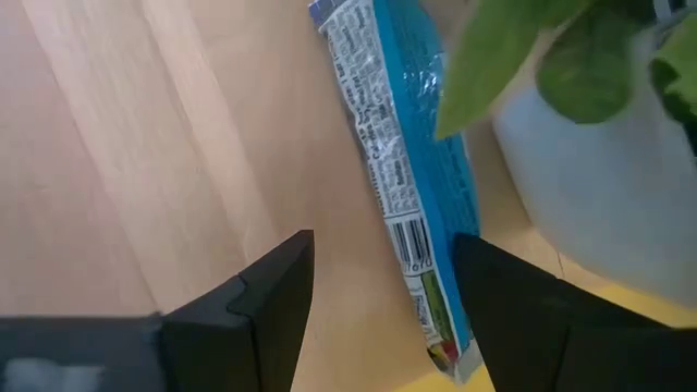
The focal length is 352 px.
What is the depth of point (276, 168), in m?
0.117
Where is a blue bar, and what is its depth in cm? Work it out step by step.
Location: (408, 173)
Endpoints: (376, 196), (471, 163)
Size in the image = √((471 − 376)² + (196 − 163)²) = 101 px
Actual size ≈ 3.0 cm
Depth = focal length × actual size / size in the image = 352 × 3.0 / 101 = 10.5 cm
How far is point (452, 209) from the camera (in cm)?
10.4
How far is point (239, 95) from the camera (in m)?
0.114
